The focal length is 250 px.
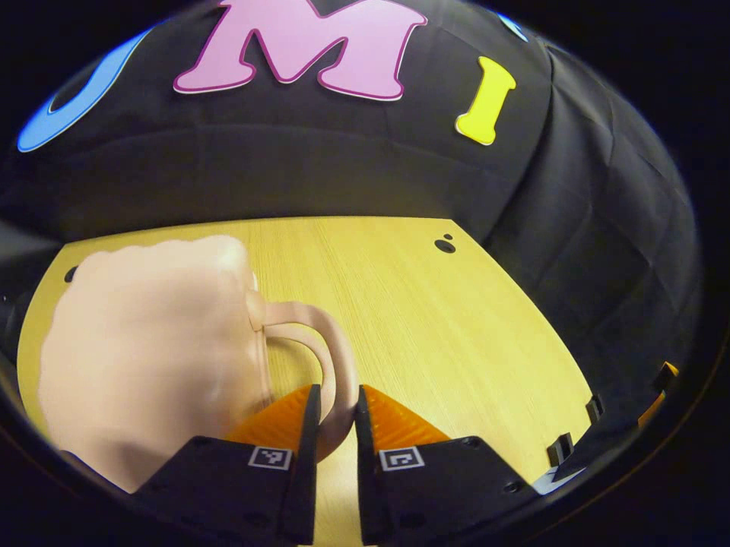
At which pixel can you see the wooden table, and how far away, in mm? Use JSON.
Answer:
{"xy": [445, 333], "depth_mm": 365}

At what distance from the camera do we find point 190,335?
150 mm

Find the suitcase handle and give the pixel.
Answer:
(322, 357)

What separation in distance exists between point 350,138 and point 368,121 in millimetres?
51

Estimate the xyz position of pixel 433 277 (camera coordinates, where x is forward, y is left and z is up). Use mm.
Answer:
(476, -137, -9)

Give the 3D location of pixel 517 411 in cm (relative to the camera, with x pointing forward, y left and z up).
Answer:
(25.6, -23.9, -23.0)

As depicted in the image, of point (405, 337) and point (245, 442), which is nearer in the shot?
point (245, 442)

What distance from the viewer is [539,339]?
38.0 cm

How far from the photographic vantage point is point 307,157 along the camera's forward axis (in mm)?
385

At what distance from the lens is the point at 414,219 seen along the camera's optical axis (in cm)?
63.1

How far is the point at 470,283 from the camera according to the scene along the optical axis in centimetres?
49.1

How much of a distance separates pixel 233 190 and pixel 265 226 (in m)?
0.114

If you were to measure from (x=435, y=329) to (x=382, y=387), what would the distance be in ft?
0.475

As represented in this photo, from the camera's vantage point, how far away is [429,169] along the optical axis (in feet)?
1.645

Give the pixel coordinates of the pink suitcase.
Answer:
(149,349)

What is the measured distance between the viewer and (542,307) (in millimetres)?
643

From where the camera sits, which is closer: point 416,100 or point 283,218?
point 416,100

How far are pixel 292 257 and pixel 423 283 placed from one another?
0.824 feet

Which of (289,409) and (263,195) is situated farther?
(263,195)

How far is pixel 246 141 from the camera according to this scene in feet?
1.020
